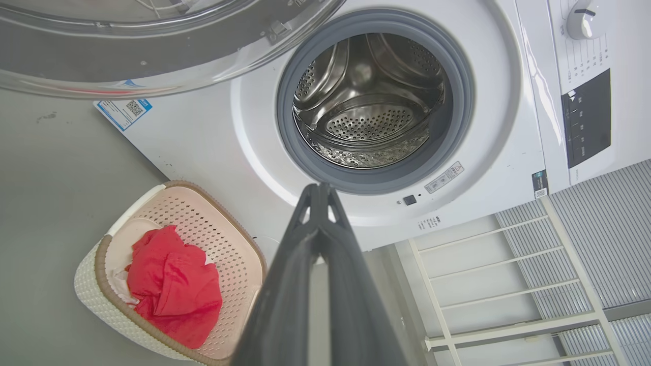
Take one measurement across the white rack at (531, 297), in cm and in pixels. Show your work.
Real span ≈ 84.7 cm
Opposite edges: (441, 326), (589, 280)
Span in the image = √((589 − 441)² + (326 − 280)²) = 155 px
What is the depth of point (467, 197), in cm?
50.6
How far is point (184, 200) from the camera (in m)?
0.496
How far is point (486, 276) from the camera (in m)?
1.534
